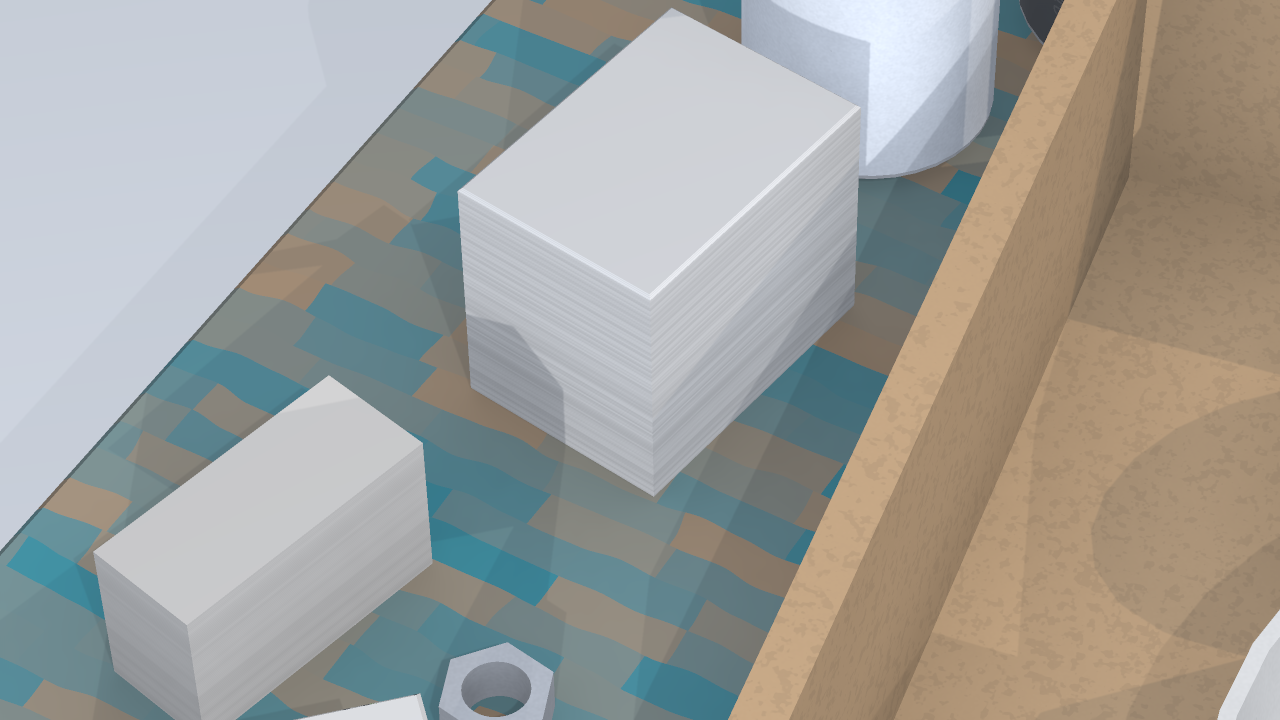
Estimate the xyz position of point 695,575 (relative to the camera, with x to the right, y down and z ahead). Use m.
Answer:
(0.011, 0.041, 0.772)

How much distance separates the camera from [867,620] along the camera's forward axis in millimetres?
695

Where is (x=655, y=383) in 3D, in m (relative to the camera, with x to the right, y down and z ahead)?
(0.003, 0.004, 0.762)

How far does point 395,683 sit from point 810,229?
0.393ft

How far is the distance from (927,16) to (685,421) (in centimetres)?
9.7

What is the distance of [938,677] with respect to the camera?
75.0cm

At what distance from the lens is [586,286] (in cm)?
75.5

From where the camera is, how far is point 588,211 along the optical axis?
759 millimetres

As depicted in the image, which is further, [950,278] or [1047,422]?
[1047,422]

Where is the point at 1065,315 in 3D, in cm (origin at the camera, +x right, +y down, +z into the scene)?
(8.5, -0.9, 80.8)

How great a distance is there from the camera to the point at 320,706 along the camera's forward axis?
75.2 centimetres

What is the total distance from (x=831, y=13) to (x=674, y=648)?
13.5 cm

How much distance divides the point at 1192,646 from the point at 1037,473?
0.050 m

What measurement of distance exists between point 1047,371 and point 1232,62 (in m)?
0.072

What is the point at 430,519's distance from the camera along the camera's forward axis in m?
0.782

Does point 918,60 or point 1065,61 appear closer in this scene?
point 1065,61

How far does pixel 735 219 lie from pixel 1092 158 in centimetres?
7.9

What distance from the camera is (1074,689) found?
2.453ft

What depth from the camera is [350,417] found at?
0.754 metres

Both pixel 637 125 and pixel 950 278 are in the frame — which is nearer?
pixel 950 278

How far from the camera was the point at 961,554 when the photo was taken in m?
0.766
